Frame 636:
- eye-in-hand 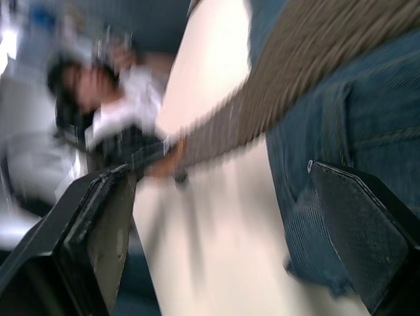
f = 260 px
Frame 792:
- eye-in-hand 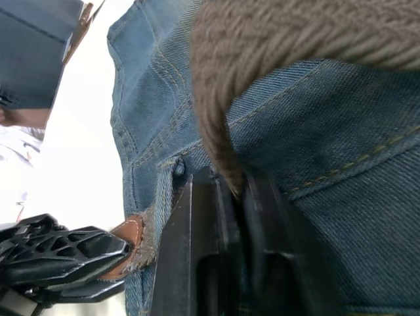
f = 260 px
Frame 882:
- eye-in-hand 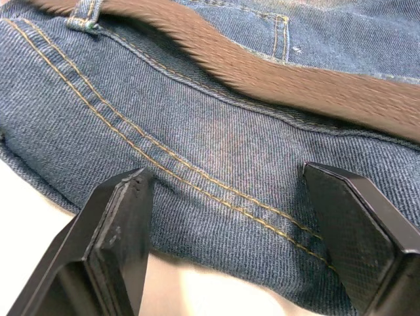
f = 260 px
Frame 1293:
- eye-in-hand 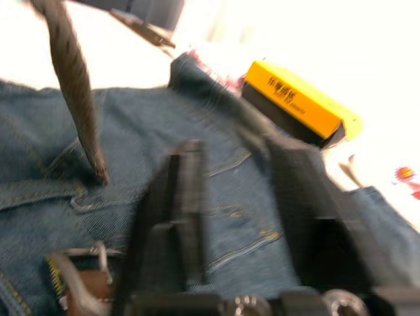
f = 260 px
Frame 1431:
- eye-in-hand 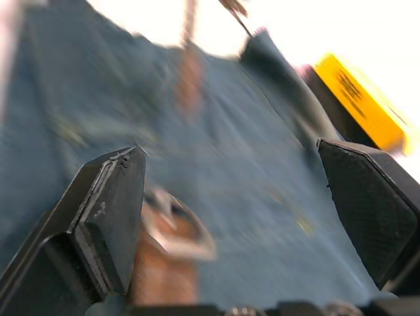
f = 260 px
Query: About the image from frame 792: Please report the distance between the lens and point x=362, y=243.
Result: It's about 7.3 cm away.
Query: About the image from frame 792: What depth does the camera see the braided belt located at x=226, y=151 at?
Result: Maybe 7.1 cm.
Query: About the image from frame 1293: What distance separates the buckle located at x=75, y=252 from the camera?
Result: Depth: 11.9 cm.
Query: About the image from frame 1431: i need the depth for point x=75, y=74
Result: The camera is 16.5 cm from point x=75, y=74.
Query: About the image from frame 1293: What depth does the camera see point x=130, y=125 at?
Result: Depth: 23.9 cm.
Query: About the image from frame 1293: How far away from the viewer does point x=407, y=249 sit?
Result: It's roughly 27.3 cm from the lens.
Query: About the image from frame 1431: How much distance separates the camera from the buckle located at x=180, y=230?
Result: Somewhere near 14.0 cm.
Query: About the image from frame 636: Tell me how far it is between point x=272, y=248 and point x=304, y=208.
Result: About 3.8 cm apart.
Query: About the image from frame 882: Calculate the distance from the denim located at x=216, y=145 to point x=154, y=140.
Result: 2.5 cm or so.
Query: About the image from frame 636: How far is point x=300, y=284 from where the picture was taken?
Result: Maybe 13.8 cm.
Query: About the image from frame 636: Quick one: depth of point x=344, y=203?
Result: 7.9 cm from the camera.
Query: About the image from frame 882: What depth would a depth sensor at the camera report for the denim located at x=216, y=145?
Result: I'd estimate 10.7 cm.
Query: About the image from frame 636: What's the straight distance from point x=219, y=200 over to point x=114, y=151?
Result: Approximately 10.5 cm.
